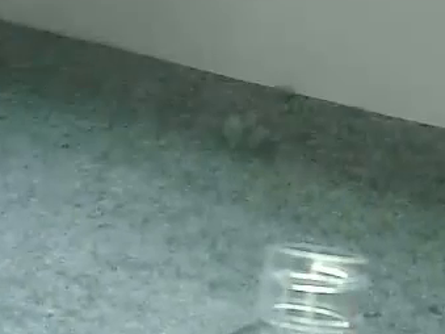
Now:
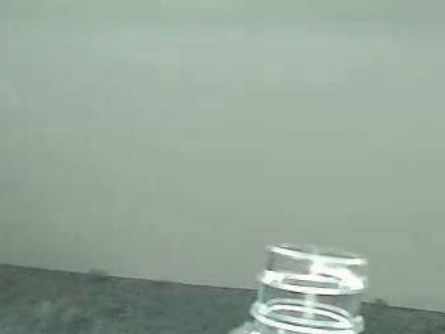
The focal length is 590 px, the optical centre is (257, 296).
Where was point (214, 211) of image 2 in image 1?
[432, 30]
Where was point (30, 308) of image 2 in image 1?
[217, 121]
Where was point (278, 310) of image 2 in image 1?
moved
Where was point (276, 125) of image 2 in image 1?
out of view
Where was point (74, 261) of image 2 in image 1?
[261, 71]
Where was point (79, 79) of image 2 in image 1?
out of view
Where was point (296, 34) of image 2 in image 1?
out of view
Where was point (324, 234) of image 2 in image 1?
out of view
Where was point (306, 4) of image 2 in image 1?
out of view
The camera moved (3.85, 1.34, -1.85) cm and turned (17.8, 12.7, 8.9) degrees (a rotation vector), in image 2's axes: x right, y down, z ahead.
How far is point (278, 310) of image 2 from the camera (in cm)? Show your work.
Same point in image 1: it moved, so can't triangulate
Estimated depth ≈ 11.4 cm
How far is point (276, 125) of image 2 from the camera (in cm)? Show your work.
Same point in image 1: out of view, so can't triangulate
Estimated depth ≈ 44.1 cm
